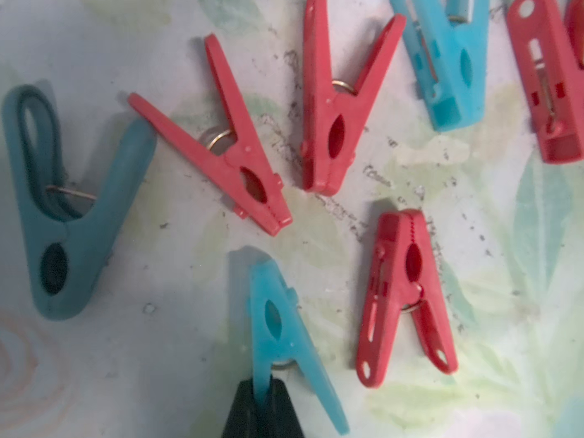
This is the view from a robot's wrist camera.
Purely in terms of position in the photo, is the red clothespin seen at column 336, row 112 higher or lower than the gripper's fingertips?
Higher
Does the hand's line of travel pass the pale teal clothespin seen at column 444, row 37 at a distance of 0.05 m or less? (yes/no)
No
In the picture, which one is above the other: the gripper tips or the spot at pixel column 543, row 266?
The spot at pixel column 543, row 266
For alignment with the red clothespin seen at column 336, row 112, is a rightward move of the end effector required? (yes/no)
Yes
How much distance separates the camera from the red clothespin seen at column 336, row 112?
0.080 m
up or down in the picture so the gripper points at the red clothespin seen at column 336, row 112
Up
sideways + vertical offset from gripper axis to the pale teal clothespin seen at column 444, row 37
Right by 0.056 m, then up by 0.098 m
